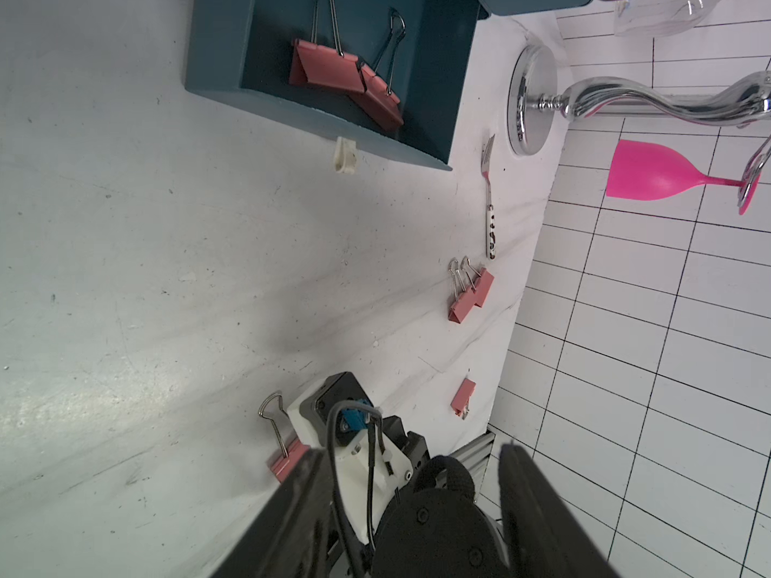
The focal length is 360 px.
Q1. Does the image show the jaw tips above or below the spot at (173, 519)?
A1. The jaw tips appear above the spot at (173, 519) in the image.

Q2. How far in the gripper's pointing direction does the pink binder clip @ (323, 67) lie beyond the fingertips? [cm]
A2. The pink binder clip @ (323, 67) is 20.9 cm ahead.

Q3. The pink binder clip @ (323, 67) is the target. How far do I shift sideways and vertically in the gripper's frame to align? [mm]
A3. To center the pink binder clip @ (323, 67) on the tool axis, the gripper moves 53 mm left and 83 mm up.

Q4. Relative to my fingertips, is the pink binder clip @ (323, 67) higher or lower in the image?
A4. The pink binder clip @ (323, 67) is higher in the image.

